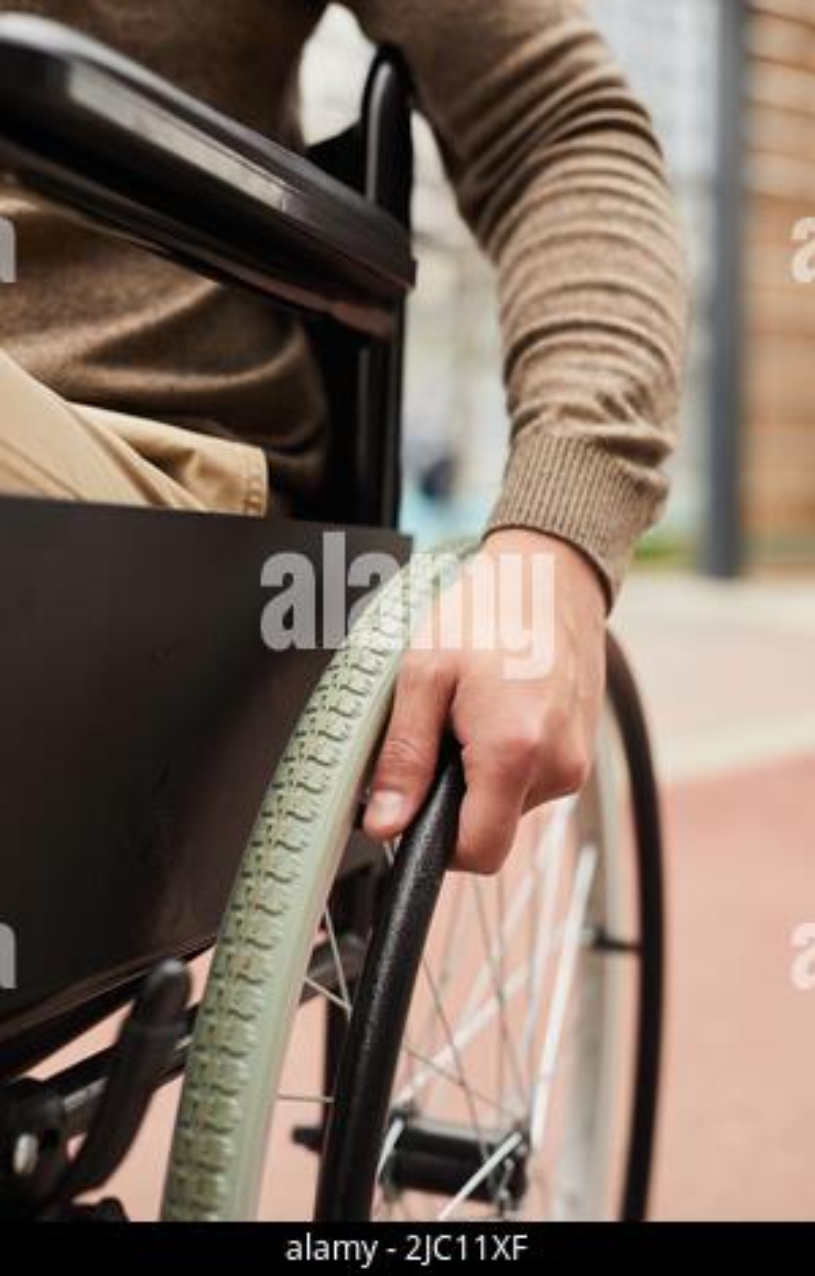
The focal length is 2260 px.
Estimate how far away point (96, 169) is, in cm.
93.1
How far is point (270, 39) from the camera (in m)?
1.318
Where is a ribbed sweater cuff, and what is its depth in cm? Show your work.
Location: (574, 500)
Edges: (512, 457), (634, 541)
Span in pixels = sqrt((634 - 512)**2 + (541 - 457)**2) = 148 px
Physical span ~ 7.6 cm
Depth = focal length * physical span / span in pixels = 2260 * 7.6 / 148 = 116.1 cm
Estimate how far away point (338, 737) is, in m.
1.048
